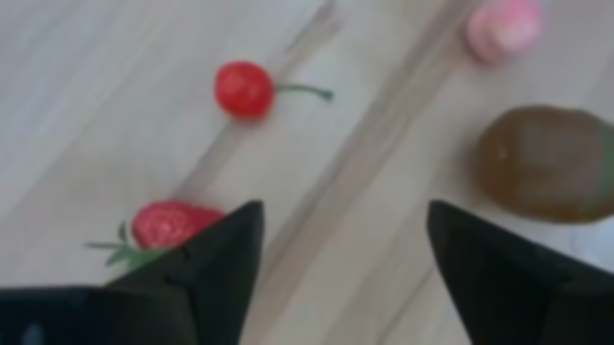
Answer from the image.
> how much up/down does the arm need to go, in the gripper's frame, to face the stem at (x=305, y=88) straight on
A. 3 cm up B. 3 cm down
A. 3 cm up
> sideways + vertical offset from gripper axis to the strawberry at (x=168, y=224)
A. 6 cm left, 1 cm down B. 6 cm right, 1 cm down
A. 6 cm left, 1 cm down
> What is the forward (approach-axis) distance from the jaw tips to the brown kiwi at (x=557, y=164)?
3 cm
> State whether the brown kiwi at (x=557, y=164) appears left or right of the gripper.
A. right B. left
A. right
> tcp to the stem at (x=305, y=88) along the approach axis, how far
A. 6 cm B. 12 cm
A. 6 cm
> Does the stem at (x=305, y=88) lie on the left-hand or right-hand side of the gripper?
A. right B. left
B. left
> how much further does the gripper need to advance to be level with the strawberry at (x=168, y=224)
1 cm
